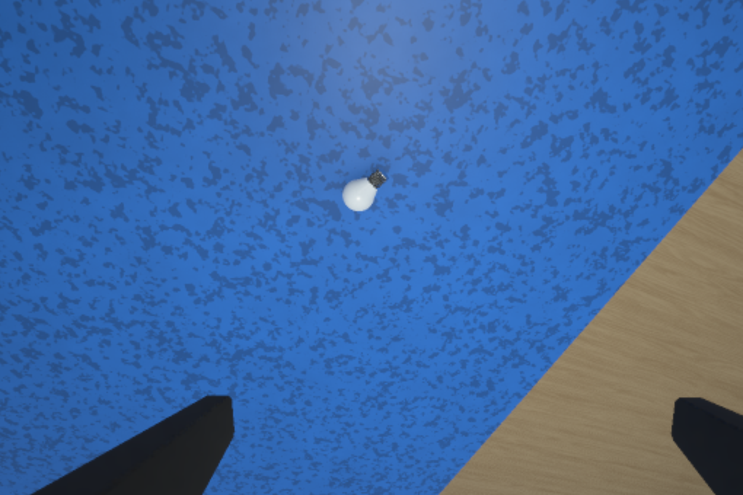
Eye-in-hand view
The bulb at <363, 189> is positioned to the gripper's left.
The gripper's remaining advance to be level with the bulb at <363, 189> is 8.4 inches.
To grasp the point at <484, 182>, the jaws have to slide right.
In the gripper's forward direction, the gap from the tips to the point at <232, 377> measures 12.0 inches.
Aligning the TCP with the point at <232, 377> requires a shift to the left.
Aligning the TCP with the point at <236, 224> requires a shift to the left.
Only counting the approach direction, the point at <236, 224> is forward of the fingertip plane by 9.4 inches.
